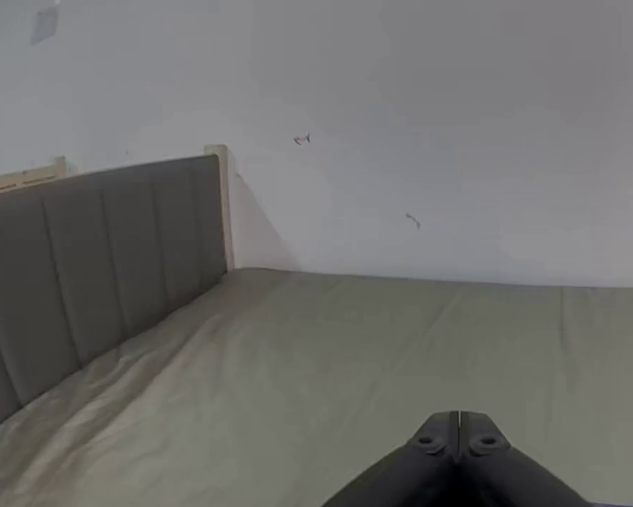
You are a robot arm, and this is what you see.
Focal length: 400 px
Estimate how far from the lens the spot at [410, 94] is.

Along the camera's viewing axis, the spot at [410, 94] is 1014 millimetres out.

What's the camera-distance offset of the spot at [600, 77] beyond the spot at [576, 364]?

From the camera, the spot at [600, 77] is more distant than the spot at [576, 364] by 199 millimetres.

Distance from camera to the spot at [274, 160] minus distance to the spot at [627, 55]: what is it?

From the camera, the spot at [274, 160] is more distant than the spot at [627, 55] by 459 millimetres.

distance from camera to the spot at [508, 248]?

The camera sees the spot at [508, 248] at a depth of 1025 millimetres.

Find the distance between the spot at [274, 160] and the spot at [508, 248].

Going straight from the spot at [274, 160] to the spot at [508, 248] covers 736 millimetres.

